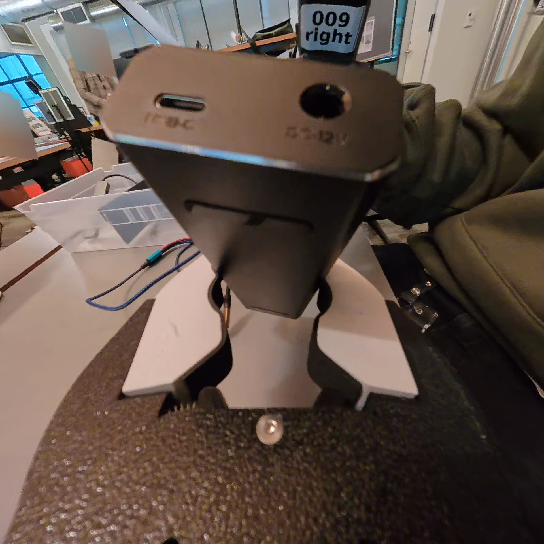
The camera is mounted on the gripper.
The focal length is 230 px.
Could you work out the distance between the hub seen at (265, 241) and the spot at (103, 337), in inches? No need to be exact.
11 in
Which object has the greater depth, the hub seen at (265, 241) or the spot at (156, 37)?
the spot at (156, 37)
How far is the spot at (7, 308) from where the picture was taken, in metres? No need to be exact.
0.33 m
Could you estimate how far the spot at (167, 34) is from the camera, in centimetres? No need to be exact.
101 cm
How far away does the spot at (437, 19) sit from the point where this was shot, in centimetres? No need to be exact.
270 cm
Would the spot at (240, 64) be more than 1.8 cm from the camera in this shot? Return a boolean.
true
